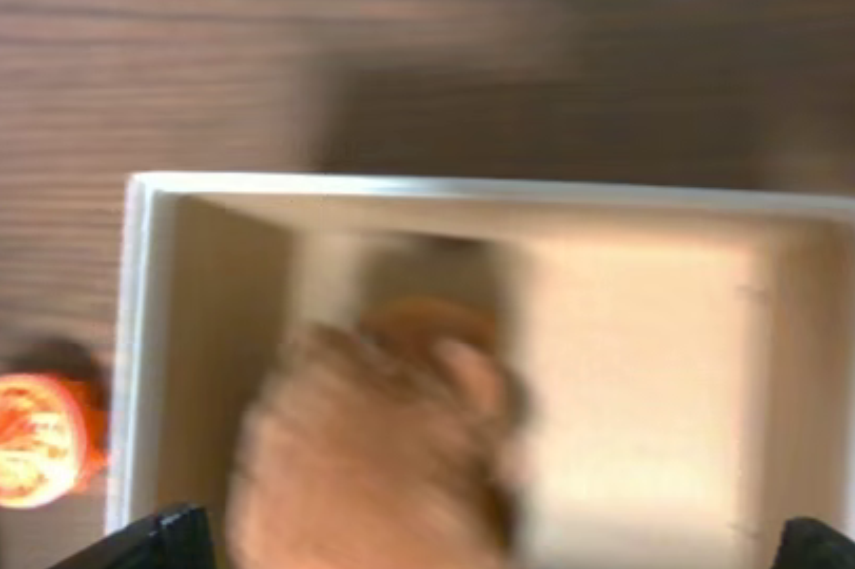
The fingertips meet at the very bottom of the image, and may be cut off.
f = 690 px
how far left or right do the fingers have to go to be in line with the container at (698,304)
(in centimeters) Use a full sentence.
For the fingers to line up with the container at (698,304), the hand should shift 7.8 cm to the right.
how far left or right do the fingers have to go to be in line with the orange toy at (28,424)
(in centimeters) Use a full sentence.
For the fingers to line up with the orange toy at (28,424), the hand should shift 18.0 cm to the left.
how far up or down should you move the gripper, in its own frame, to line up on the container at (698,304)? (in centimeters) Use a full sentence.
In gripper coordinates, the vertical correction needed to align with the container at (698,304) is 3.2 cm down.
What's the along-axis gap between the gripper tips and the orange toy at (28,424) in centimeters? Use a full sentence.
The gripper's remaining advance to be level with the orange toy at (28,424) is 14.9 cm.
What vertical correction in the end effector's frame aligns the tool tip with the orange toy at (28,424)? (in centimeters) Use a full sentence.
The TCP, moving up or down in the gripper frame to center on the orange toy at (28,424), needs to go 7.7 cm down.
